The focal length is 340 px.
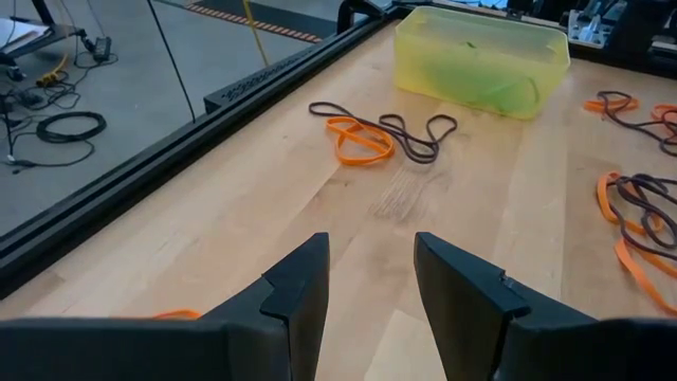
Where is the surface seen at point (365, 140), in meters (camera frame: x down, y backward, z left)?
(-0.052, -0.332, -0.023)

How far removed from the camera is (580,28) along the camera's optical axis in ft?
1.859

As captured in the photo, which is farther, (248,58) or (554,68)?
(248,58)

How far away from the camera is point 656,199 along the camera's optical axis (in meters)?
0.300

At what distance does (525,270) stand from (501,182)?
9.4 centimetres

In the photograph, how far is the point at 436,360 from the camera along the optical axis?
7.55 inches

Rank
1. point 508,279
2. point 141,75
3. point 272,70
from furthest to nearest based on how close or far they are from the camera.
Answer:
point 141,75 > point 272,70 > point 508,279

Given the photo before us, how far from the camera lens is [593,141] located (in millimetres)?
363

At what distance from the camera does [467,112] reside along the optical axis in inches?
15.41

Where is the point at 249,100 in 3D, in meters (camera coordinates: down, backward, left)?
(-0.096, -0.351, 0.095)

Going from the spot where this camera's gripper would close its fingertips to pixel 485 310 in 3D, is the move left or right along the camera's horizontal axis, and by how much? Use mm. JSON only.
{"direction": "right", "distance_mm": 17}

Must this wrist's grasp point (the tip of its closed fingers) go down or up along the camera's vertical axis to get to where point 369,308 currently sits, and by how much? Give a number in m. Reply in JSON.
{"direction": "down", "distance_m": 0.052}

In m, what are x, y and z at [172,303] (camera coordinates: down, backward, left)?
(0.067, -0.208, 0.103)

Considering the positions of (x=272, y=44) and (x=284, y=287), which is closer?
(x=284, y=287)

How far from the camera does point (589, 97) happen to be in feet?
1.419

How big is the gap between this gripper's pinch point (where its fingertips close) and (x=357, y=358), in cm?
10.9

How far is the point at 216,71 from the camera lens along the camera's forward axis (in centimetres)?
227.3

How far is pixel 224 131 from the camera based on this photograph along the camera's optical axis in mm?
329

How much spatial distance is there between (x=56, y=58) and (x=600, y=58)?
9.759 ft

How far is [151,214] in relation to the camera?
0.843 feet

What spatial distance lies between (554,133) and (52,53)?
3.071 meters

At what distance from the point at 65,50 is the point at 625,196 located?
312.4cm

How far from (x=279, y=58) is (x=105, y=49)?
47.51 inches

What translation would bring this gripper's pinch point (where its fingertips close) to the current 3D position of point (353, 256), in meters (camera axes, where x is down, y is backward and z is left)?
(0.025, -0.131, 0.001)

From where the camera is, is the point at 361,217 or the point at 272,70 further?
the point at 272,70

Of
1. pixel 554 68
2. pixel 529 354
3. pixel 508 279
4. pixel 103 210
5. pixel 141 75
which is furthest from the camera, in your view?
pixel 141 75

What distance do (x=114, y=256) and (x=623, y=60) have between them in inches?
26.61
